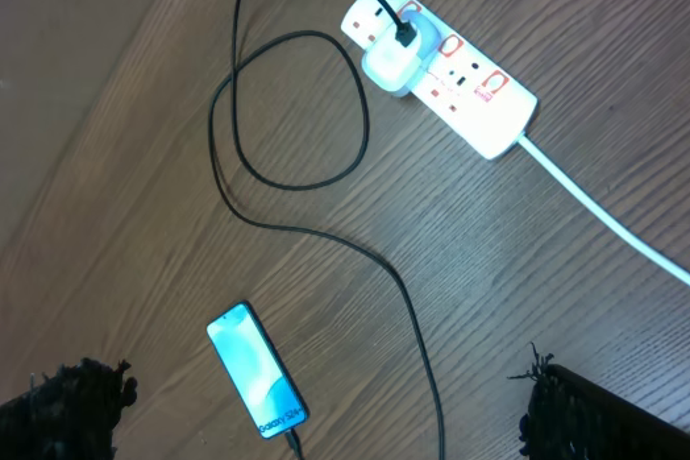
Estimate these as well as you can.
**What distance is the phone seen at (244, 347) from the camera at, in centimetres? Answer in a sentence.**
From where the picture was taken, the phone seen at (244, 347) is about 52.4 centimetres away.

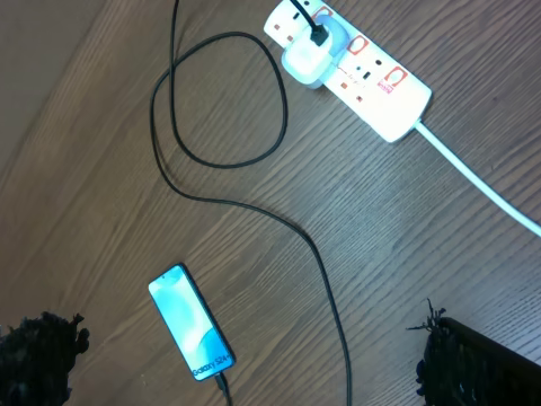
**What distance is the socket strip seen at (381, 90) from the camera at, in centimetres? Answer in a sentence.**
From where the picture was taken, the socket strip seen at (381, 90) is about 37.8 centimetres away.

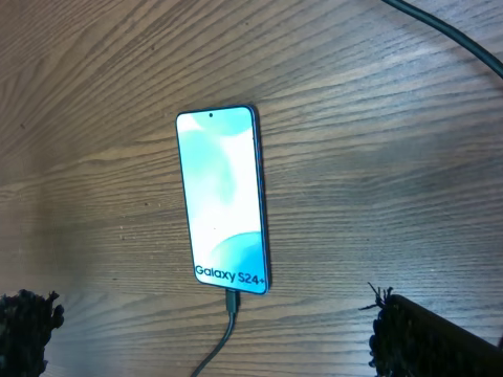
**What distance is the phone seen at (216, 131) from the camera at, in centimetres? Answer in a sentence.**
From where the picture was taken, the phone seen at (216, 131) is about 27.6 centimetres away.

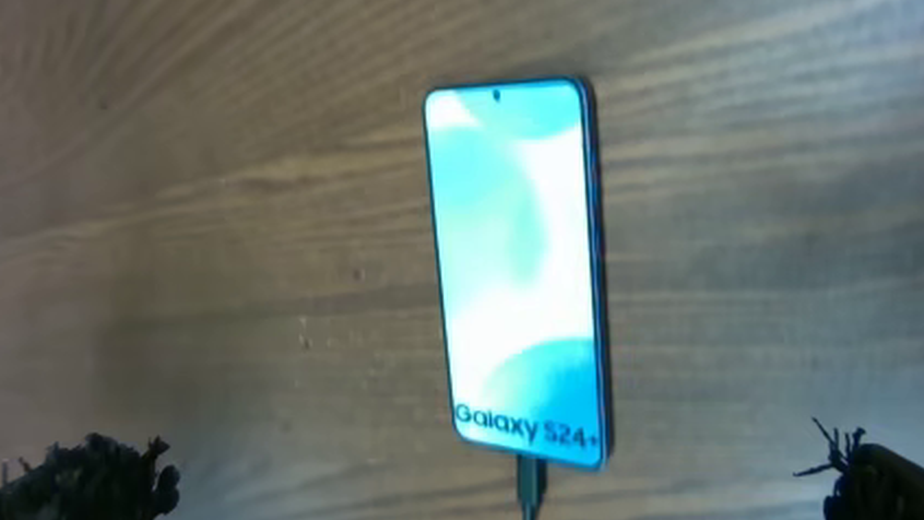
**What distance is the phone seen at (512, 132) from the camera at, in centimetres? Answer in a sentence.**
From where the picture was taken, the phone seen at (512, 132) is about 27.9 centimetres away.

